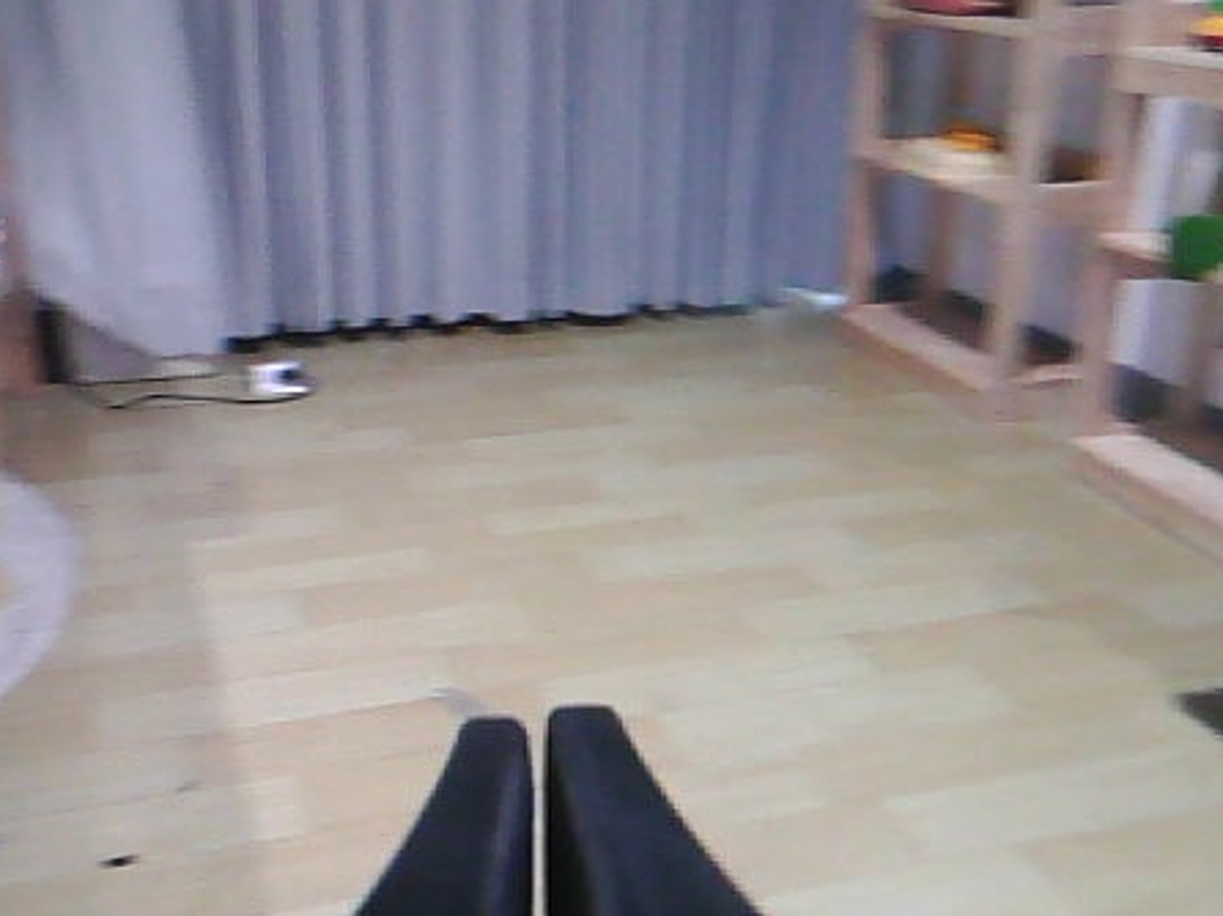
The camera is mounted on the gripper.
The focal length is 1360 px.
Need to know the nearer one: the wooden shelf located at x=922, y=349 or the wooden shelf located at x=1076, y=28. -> The wooden shelf located at x=1076, y=28, I think.
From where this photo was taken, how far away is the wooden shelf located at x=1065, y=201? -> It's roughly 271.3 cm from the lens.
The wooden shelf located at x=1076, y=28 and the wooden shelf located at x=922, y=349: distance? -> About 78.7 cm, straight-line.
